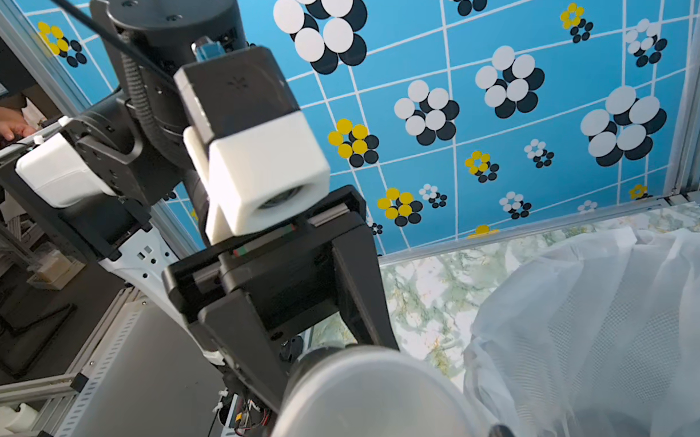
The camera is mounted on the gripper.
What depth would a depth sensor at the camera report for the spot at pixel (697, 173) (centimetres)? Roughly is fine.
65

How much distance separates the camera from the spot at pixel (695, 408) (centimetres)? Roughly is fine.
34

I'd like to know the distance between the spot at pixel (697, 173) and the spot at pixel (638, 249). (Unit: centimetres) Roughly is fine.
52

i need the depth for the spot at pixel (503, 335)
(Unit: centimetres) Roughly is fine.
31

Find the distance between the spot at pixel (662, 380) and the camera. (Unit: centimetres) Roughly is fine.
35

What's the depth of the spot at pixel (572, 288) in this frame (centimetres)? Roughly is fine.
32

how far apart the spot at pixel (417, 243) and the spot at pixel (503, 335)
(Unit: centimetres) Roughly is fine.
51

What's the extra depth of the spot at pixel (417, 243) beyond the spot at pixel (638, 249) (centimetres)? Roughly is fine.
52

